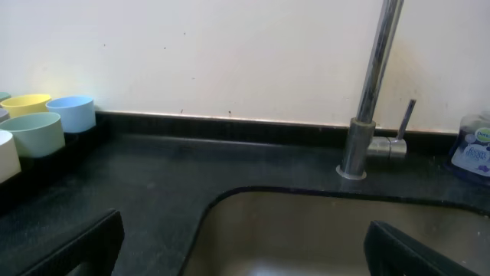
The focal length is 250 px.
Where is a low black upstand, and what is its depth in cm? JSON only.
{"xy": [229, 125], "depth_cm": 51.3}
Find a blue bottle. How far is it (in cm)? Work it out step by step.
Position in the image: (473, 146)
Opposite edges: (469, 115), (469, 177)
Apparent size = 177 − 115 = 62 px
Physical size ≈ 10.7 cm
Depth = focal length × physical size ÷ apparent size = 250 × 10.7 ÷ 62 = 43.1 cm
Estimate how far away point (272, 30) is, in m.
0.438
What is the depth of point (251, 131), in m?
0.513
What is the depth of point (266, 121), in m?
0.507
